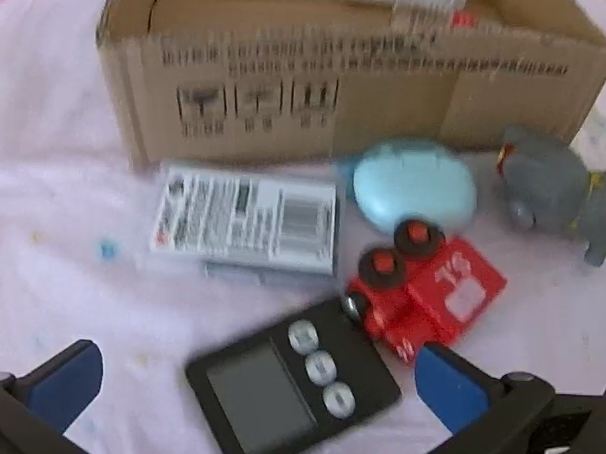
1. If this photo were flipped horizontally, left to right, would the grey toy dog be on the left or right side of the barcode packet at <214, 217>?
left
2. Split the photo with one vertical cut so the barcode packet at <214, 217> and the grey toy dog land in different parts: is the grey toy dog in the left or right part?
right
